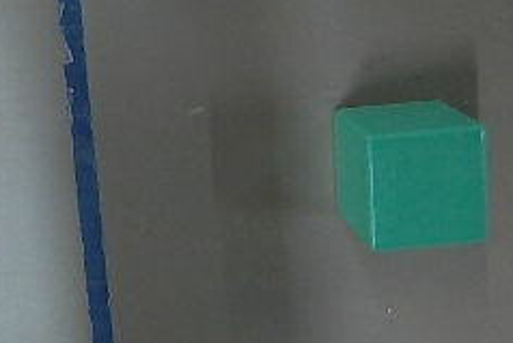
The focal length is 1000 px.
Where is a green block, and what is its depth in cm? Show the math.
Position in the image: (410, 160)
Edges: (336, 179), (485, 173)
Size in pixels = √((485 − 336)² + (179 − 173)²) = 149 px
Physical size ≈ 6.3 cm
Depth = focal length × physical size ÷ size in pixels = 1000 × 6.3 ÷ 149 = 42.3 cm
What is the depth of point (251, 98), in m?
0.441
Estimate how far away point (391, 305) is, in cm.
46.5
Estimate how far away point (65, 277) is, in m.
0.452
